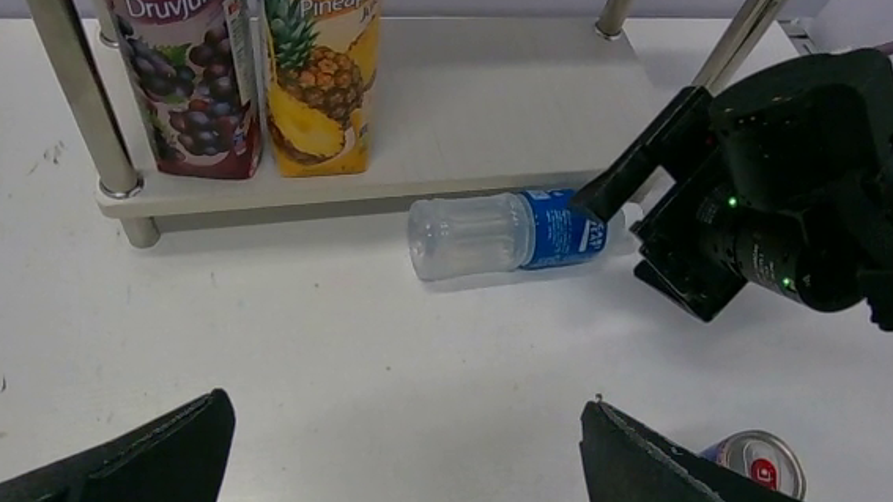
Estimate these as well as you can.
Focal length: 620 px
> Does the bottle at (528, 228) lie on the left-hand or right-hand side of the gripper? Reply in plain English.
I'd say right.
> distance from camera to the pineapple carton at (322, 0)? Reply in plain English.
Roughly 34.4 cm.
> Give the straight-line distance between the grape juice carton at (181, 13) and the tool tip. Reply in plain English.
That's about 29.5 cm.
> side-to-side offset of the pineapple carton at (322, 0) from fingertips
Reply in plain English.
Roughly 5.8 cm left.
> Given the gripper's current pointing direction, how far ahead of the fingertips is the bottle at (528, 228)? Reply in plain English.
Something like 31.2 cm.
